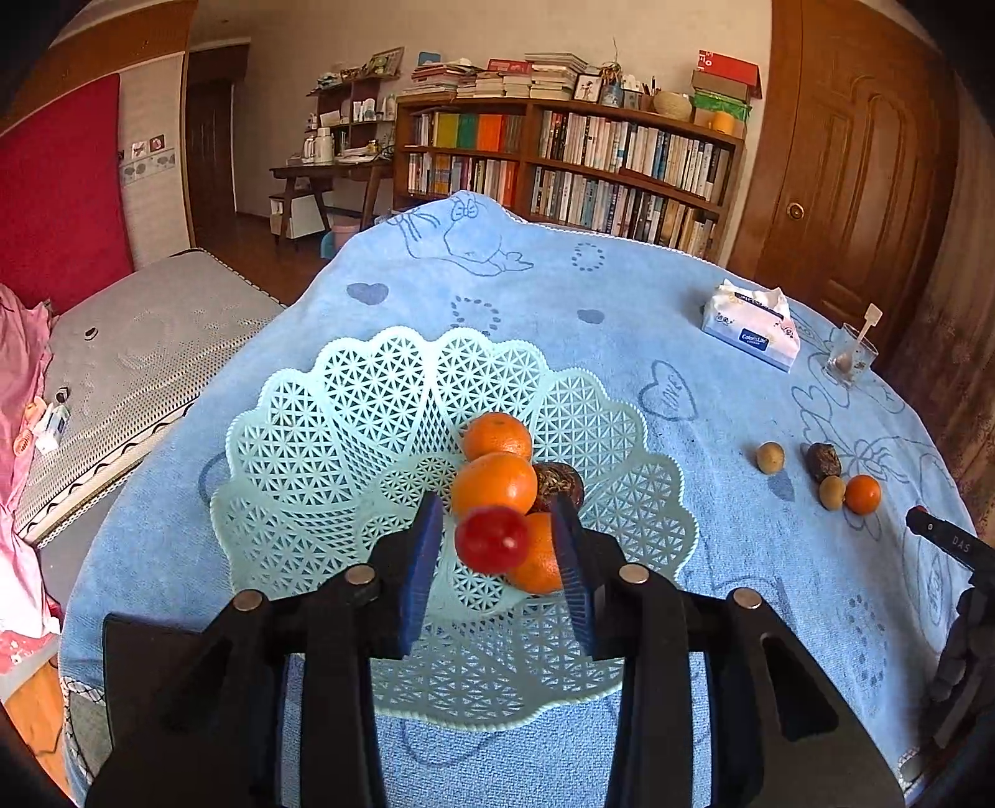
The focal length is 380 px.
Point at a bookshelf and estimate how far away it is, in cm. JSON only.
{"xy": [559, 163], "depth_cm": 128.1}
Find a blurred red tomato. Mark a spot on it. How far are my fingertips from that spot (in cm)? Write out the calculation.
Where the fingertips would meet: pixel (492, 507), depth ≈ 13.1 cm
Blurred red tomato: pixel (491, 539), depth ≈ 11.7 cm
Forward = object depth - fingertip depth = 11.7 - 13.1 = -1.4 cm
Right of the fingertips ≈ 0.0 cm
Down from the fingertips ≈ 0.7 cm
Total distance = √(forward² + right² + down²) = √((-1.4)² + 0.0² + 0.7²) = 1.6 cm
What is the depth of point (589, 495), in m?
0.208
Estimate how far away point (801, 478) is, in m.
0.245
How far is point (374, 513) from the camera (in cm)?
18.7
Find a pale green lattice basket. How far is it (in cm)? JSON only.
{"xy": [347, 436], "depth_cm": 20.6}
